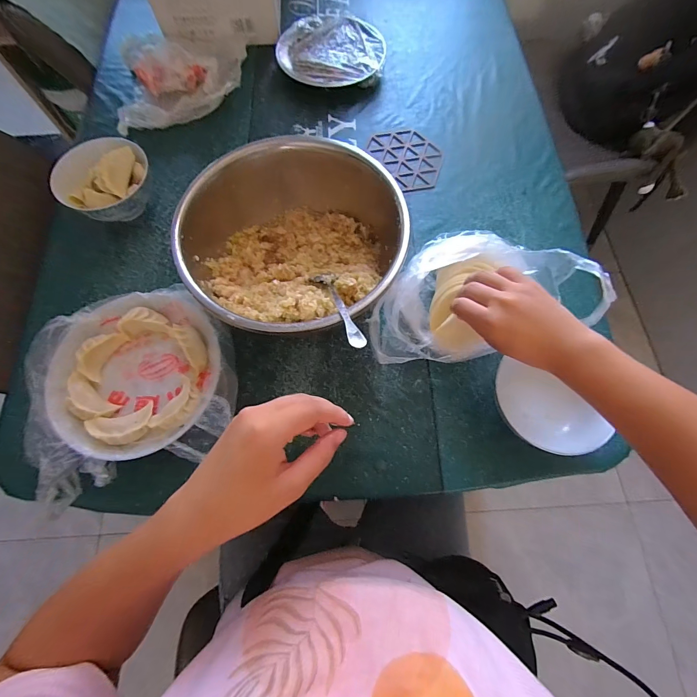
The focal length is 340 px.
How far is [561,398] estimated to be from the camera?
1.335ft

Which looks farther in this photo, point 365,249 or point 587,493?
point 587,493

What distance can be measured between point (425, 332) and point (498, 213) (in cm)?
24.0

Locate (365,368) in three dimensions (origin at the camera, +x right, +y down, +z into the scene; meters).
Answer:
(0.022, 0.025, 0.433)

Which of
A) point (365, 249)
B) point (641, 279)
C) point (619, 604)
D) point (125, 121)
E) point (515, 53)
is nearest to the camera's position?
point (365, 249)

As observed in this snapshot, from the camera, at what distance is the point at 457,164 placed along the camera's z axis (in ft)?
1.780

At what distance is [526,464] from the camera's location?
15.32 inches

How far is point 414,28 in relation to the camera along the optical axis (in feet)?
2.194

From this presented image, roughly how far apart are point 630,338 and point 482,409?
4.265ft

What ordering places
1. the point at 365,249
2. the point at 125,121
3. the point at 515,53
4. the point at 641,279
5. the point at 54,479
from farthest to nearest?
the point at 641,279, the point at 515,53, the point at 125,121, the point at 365,249, the point at 54,479

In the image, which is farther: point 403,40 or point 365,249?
point 403,40

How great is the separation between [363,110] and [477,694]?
2.391 feet

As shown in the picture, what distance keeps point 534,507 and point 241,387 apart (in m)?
1.030

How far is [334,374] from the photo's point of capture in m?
0.433

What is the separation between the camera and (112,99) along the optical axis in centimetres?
62.1

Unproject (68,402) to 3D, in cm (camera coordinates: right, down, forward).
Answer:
(-31.0, 6.0, 38.1)

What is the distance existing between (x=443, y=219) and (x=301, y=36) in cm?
45.4

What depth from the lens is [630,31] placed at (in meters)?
0.855

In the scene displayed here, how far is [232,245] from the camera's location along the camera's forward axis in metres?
0.469

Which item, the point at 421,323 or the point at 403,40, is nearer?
the point at 421,323

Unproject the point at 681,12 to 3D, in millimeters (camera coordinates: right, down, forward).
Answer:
(744, -752, 770)

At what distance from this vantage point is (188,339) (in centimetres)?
41.0

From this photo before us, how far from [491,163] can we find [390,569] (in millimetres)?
592
